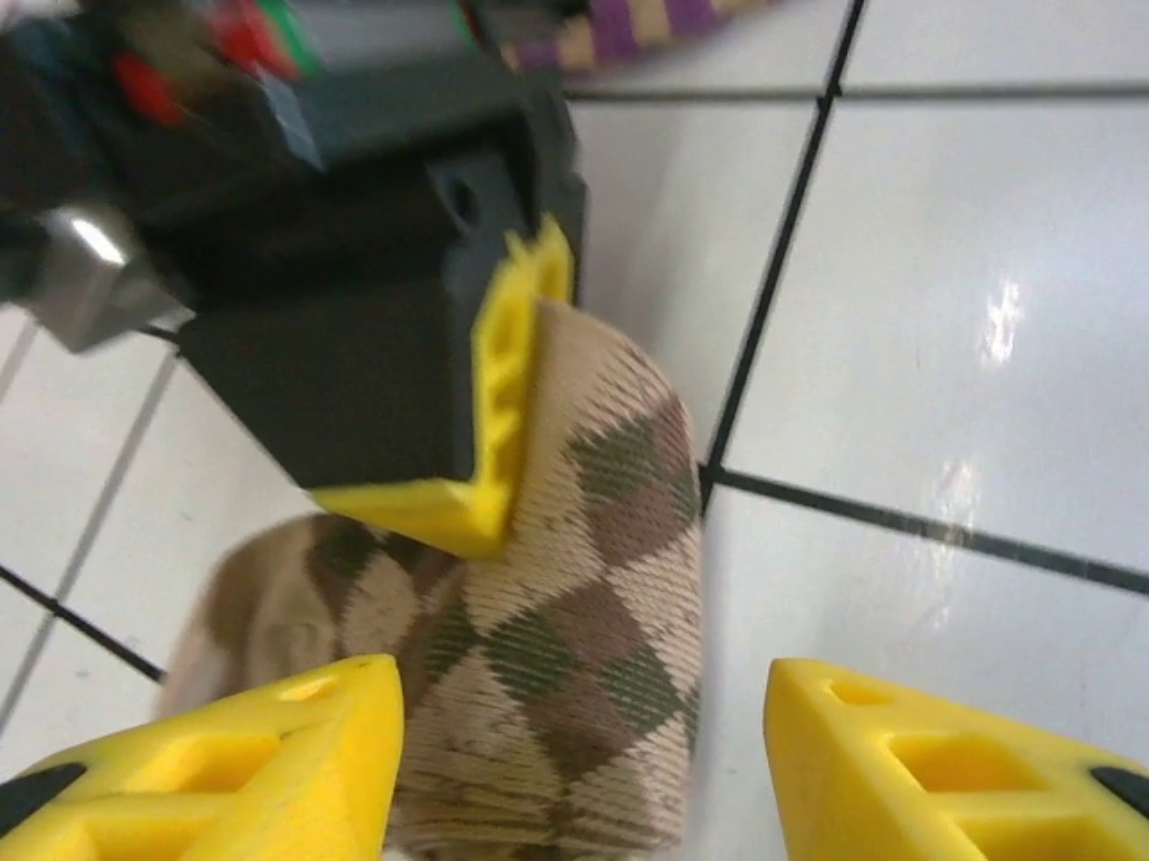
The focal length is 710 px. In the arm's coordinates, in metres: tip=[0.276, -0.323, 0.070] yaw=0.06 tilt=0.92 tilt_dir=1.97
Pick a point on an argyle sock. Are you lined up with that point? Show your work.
Argyle sock: at (575, 610)
Going straight down, the gripper lands at: (637, 698)
Gap right in the picture: about -0.008 m
Gap up in the picture: about 0.014 m
Picture right, in the arm's axes = (cos(yaw), sin(yaw)) = (cos(0.06), sin(0.06)) = (0.998, 0.060)
Picture up, in the arm's axes = (-sin(yaw), cos(yaw)) = (-0.060, 0.998)
Move = gap right * picture right + gap up * picture up = -0.008 * (0.998, 0.060) + 0.014 * (-0.060, 0.998) = (-0.009, 0.013) m
New position = tip + move = (0.276, -0.323) + (-0.009, 0.013) = (0.267, -0.310) m
Distance to move = sqrt((-0.009)^2 + 0.013^2) = 0.016 m
Lined up (within 0.02 m)? 0.016 < 0.02, so yes
